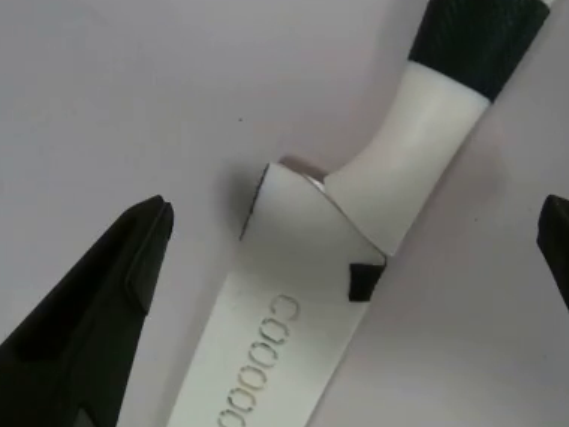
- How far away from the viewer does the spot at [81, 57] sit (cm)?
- About 15.4 centimetres.
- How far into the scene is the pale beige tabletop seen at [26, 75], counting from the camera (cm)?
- About 15.9 centimetres.
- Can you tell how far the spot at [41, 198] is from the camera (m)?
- About 0.169 metres.
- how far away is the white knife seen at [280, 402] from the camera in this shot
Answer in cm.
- About 16.2 centimetres.
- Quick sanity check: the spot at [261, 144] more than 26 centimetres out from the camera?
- No.
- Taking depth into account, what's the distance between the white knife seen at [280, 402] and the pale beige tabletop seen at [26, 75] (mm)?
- About 133 millimetres.
